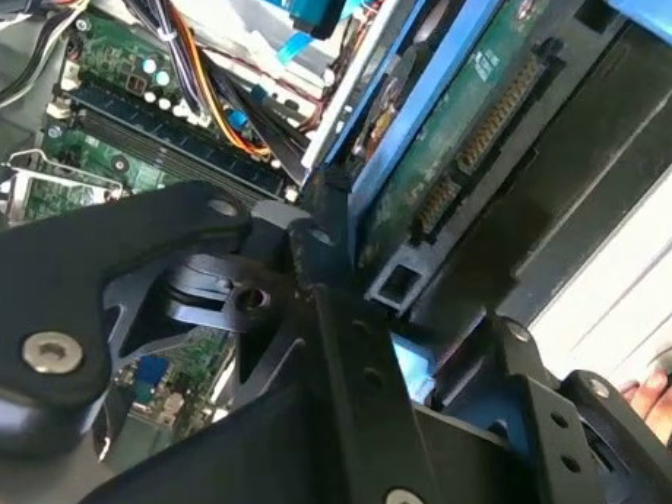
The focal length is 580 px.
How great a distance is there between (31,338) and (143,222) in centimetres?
3.3

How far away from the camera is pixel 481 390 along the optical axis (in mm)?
113

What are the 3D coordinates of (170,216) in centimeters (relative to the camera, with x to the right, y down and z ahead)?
(-2.9, -0.6, 10.3)

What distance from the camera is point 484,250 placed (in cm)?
12.8

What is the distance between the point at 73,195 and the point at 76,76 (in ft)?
0.279

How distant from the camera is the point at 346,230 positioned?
0.462 ft

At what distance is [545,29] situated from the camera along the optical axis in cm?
10.8

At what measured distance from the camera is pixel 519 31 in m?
0.115

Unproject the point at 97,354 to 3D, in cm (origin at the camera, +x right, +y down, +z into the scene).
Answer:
(-2.9, 1.3, 7.2)

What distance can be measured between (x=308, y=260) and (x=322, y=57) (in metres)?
0.203

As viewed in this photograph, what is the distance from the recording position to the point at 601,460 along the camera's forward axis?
0.106 m

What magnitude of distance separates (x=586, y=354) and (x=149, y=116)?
0.356 meters

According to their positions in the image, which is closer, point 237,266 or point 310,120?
point 237,266

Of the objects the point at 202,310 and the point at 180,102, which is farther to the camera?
the point at 180,102

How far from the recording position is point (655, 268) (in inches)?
15.67

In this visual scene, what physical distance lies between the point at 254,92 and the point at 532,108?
0.211 meters

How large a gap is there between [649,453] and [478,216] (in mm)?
56

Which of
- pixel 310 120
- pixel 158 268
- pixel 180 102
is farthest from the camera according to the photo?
pixel 180 102

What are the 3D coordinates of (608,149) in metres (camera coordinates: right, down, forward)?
(0.055, -0.021, 0.116)

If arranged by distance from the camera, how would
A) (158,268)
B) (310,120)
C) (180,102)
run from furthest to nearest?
(180,102)
(310,120)
(158,268)

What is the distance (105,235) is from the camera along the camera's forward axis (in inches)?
3.61

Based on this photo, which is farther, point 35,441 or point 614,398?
point 614,398

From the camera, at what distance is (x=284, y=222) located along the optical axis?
0.411 feet
